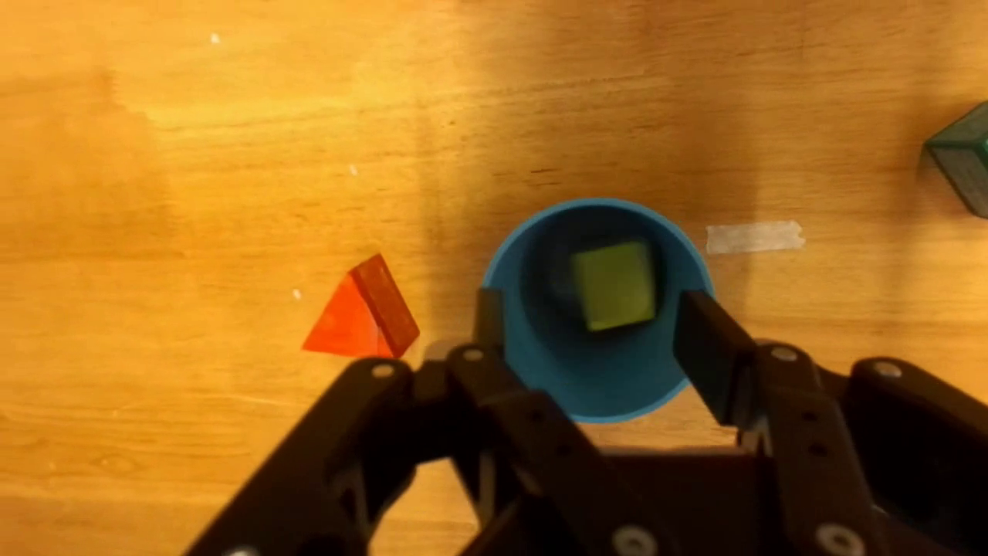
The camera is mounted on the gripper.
What's the depth to the yellow cube seen at (x=616, y=286)? Give it in cm. No need to be exact. Say it as you would aloud.
twenty-five centimetres

In this image, is the yellow cube seen at (x=616, y=286) narrower than 2 centimetres? Return a boolean.
false

